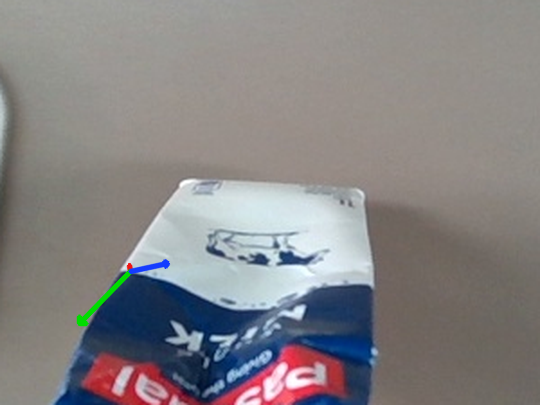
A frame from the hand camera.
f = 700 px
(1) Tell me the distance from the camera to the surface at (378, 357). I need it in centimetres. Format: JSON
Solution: {"answer_cm": 37.6}
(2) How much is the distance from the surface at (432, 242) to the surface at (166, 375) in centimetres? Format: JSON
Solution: {"answer_cm": 24.7}
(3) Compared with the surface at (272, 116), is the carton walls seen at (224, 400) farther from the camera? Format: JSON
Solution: {"answer": false}
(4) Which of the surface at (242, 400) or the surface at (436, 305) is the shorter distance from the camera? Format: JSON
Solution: {"answer": "surface at (242, 400)"}
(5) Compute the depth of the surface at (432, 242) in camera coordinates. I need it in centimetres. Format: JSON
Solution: {"answer_cm": 36.0}
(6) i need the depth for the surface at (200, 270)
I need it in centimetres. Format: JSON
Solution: {"answer_cm": 18.7}
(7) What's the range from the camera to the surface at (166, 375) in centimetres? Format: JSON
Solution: {"answer_cm": 13.8}
